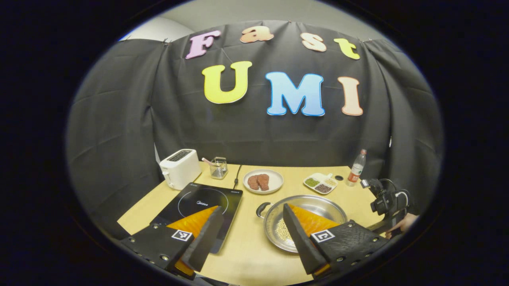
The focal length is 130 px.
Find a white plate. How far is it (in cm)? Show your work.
Pixel: (276, 180)
Opposite edges: (243, 181), (283, 181)
Size in the image = 283 - 243 = 40 px
Physical size ~ 21.6 cm
Depth = focal length * physical size / size in the image = 130 * 21.6 / 40 = 70.2 cm
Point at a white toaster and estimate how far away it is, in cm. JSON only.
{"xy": [181, 169], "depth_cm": 57.7}
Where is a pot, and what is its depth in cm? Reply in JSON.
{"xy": [315, 203], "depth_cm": 42.5}
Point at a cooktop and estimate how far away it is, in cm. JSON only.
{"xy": [199, 197], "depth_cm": 48.6}
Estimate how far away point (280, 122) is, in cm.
79.8
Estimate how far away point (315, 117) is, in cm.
75.5
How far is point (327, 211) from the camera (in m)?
0.377
